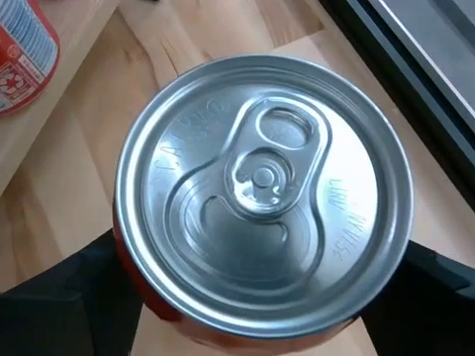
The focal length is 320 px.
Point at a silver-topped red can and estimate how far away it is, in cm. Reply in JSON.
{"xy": [265, 201], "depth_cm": 6.1}
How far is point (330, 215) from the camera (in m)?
0.062
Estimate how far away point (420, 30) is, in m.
0.217
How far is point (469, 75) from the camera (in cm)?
20.6
